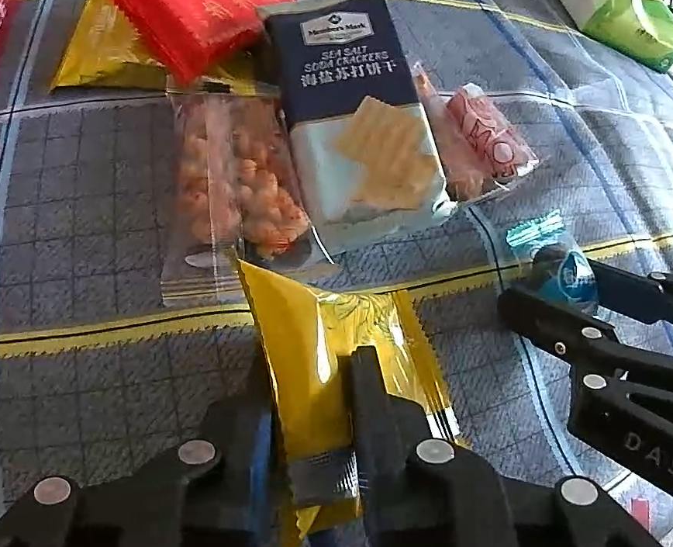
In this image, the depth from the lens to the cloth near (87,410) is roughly 0.13 meters.
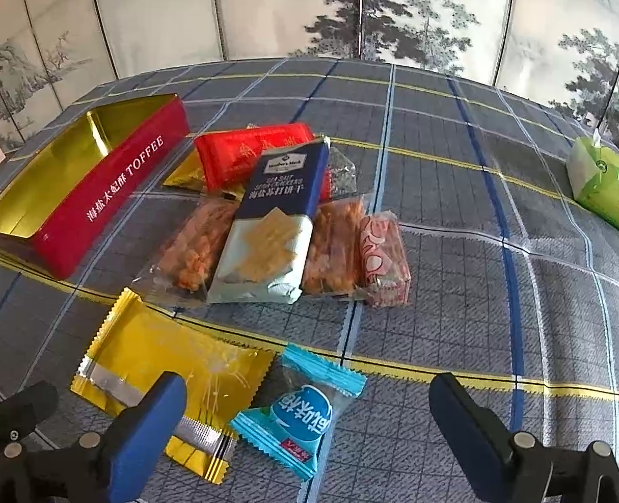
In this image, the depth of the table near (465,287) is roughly 0.18 meters.
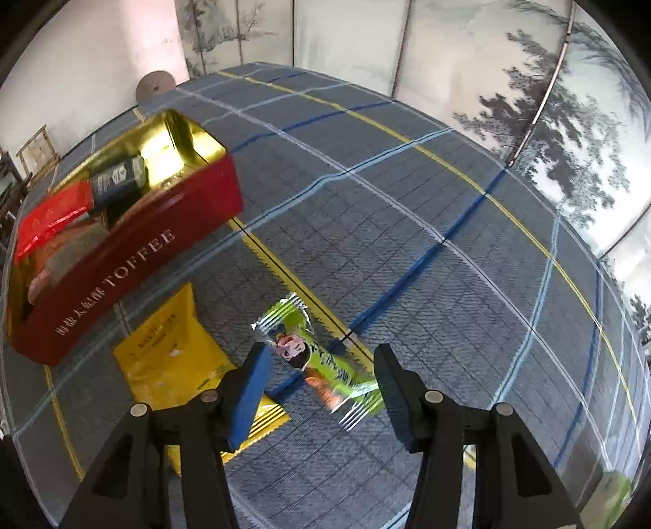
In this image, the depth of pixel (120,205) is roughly 0.18 meters.
